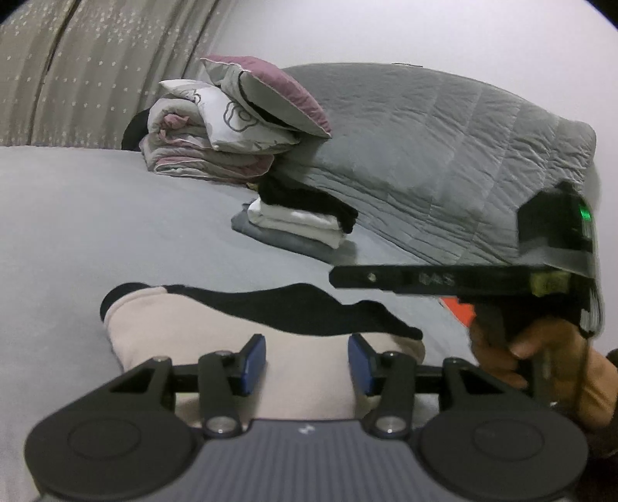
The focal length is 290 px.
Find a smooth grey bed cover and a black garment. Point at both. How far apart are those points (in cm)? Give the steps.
Smooth grey bed cover: pixel (436, 157), depth ≈ 70.4 cm
Black garment: pixel (273, 190), depth ≈ 48.1 cm
Offset in the image plane ≈ 45.4 cm
Depth offset = 70.4 − 48.1 = 22.3 cm
Straight-line distance = √(offset in the image plane² + depth offset²) = √(45.4² + 22.3²) = 50.6 cm
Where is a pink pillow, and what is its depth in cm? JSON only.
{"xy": [262, 87], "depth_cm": 71.8}
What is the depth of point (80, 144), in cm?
147.9
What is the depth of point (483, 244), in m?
0.611
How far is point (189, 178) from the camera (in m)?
0.868
